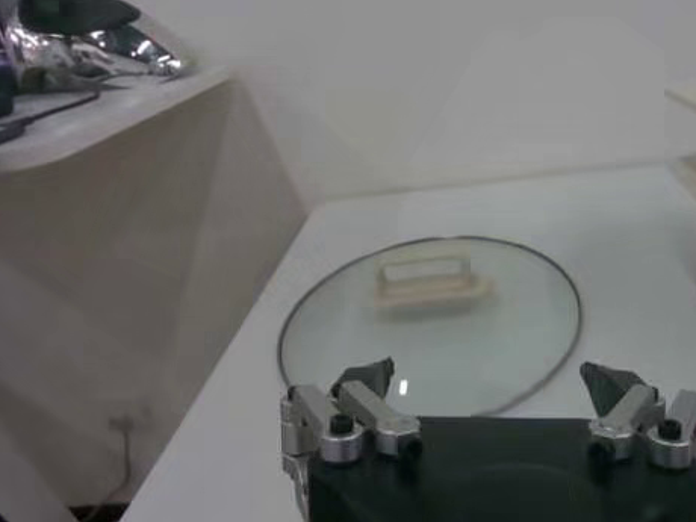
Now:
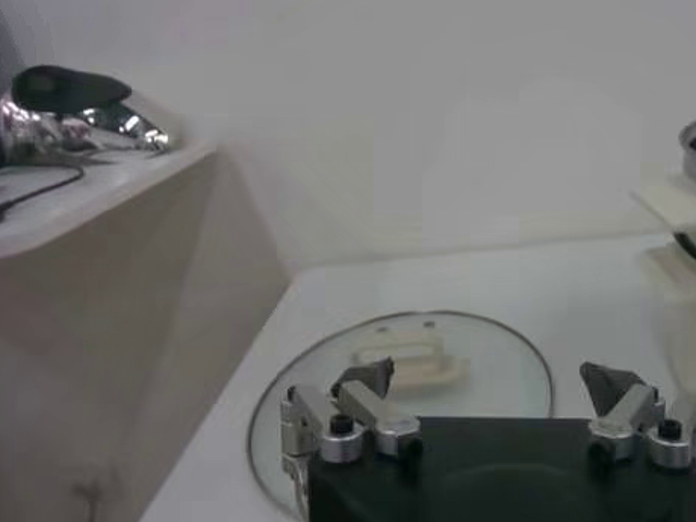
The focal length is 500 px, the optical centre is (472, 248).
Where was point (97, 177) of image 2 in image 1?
[110, 100]
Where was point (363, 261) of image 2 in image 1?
[381, 193]
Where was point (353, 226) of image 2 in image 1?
[370, 157]
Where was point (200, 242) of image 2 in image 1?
[217, 177]
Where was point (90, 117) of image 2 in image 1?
[100, 40]
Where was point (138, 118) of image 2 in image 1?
[149, 42]
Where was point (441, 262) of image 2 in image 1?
[460, 193]
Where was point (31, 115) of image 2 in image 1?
[40, 42]
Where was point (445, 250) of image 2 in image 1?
[464, 182]
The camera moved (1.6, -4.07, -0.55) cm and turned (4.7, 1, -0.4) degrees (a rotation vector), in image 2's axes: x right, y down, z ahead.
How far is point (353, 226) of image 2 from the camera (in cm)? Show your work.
Same point in image 1: (370, 157)
Lens distortion: small
With the camera's turn undone = (370, 157) rotated by (-4.7, -1, 0.4) degrees = (363, 198)
Disparity in y = 198 − 226 = -28 px
Pixels from centre = 198 − 248 = -50 px
Depth = (focal length × move down − pixels from centre × move ahead) / disparity = (500 × (-4.07) − (-50) × (-0.55)) / (-28) = (-2035 − 27.5) / (-28) = -2062.5 / (-28) = 73.7 cm
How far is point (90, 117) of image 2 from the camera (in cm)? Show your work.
Same point in image 1: (100, 40)
Lens distortion: small
With the camera's turn undone = (100, 40) rotated by (-4.7, -1, 0.4) degrees = (99, 82)
Disparity in y = 82 − 117 = -35 px
Pixels from centre = 82 − 248 = -166 px
Depth = (focal length × move down − pixels from centre × move ahead) / disparity = (500 × (-4.07) − (-166) × (-0.55)) / (-35) = (-2035 − 91.3) / (-35) = -2126.3 / (-35) = 60.8 cm
